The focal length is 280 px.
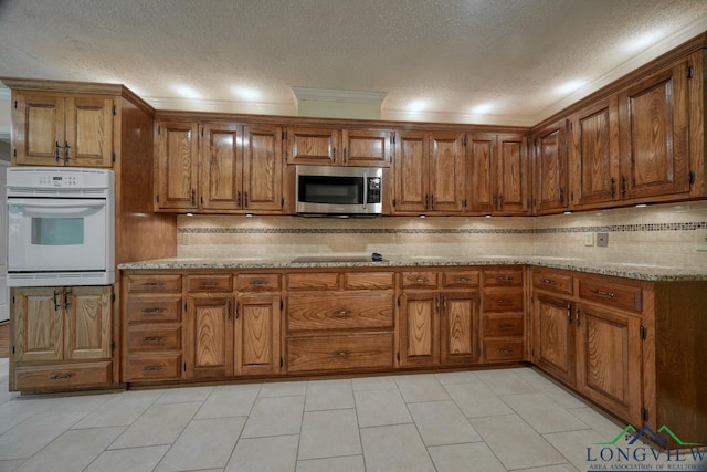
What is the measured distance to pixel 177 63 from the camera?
237 cm

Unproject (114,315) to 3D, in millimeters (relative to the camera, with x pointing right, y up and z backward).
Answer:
(-1783, -593, -2117)

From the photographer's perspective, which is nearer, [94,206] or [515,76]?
[94,206]

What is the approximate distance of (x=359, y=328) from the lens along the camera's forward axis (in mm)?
2365

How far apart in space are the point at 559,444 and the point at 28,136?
3989mm

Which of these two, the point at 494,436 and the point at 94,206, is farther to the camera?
the point at 94,206

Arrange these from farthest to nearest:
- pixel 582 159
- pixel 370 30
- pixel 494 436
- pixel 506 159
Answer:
1. pixel 506 159
2. pixel 582 159
3. pixel 370 30
4. pixel 494 436

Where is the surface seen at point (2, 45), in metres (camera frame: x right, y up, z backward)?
(-2.70, 1.46, -2.19)

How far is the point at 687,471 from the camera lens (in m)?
1.37

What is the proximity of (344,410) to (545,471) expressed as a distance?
1.12 metres

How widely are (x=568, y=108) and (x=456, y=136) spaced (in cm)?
91

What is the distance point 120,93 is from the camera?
2.12 m

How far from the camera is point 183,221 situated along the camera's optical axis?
290 cm

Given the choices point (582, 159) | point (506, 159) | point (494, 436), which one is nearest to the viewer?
point (494, 436)

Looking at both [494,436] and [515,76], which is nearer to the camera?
[494,436]

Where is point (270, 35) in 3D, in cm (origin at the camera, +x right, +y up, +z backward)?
(-60, 143, -203)

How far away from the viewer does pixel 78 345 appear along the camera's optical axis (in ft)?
6.77

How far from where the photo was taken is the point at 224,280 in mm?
2244

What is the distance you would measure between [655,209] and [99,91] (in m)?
4.20

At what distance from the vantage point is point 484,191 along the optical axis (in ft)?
9.42

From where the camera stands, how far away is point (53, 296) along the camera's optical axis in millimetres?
2031

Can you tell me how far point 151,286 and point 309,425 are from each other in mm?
1560

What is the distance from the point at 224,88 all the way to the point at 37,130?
1432mm
